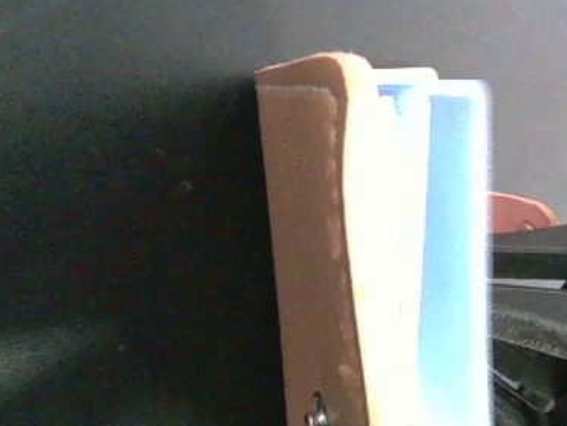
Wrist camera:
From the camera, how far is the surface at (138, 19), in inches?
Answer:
The depth is 4.4in.
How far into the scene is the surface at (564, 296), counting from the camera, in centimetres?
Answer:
13.6cm or so.
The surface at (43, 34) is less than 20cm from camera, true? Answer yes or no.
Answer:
yes
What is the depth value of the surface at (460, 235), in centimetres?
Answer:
Its depth is about 12.5cm.
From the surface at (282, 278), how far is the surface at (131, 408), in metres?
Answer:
About 0.037m apart.
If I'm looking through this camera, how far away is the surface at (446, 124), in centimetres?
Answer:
Its depth is about 12.5cm.
